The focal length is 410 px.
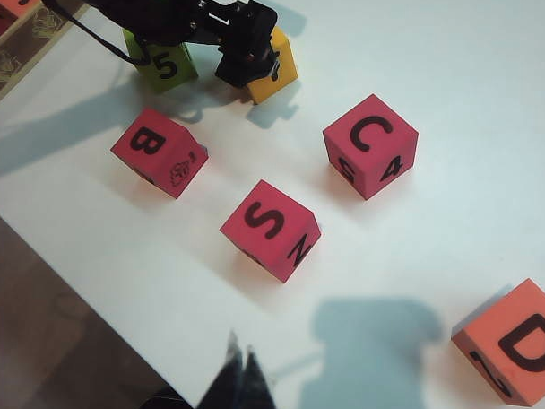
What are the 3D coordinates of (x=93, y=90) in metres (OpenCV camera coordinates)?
(-0.202, -0.129, 0.468)

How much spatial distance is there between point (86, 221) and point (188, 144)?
0.427ft

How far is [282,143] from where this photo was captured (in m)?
0.380

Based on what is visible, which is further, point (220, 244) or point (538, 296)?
point (220, 244)

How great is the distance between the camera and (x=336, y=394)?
28.7 centimetres

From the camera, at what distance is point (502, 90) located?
34.9 centimetres

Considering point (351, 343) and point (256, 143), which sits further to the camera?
point (256, 143)

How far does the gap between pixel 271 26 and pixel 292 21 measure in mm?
146

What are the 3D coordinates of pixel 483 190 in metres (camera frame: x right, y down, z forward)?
(0.166, -0.011, 0.319)

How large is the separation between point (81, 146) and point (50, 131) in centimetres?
5.1

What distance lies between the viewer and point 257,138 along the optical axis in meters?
0.389

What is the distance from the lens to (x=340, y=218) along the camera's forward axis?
33.8 cm

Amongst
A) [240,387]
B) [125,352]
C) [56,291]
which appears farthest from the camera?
[56,291]

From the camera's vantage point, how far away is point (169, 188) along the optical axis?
0.368 metres

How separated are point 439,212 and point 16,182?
421mm

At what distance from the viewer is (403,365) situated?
0.284 metres

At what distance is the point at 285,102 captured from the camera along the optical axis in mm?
398

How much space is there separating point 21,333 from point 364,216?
1267 mm

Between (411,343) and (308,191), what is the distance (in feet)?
0.476

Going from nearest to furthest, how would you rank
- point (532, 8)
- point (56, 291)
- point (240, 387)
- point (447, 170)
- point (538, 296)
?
point (240, 387) → point (538, 296) → point (447, 170) → point (532, 8) → point (56, 291)

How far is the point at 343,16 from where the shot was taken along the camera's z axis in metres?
0.425

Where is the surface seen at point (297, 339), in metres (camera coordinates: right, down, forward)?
(0.019, 0.102, 0.307)
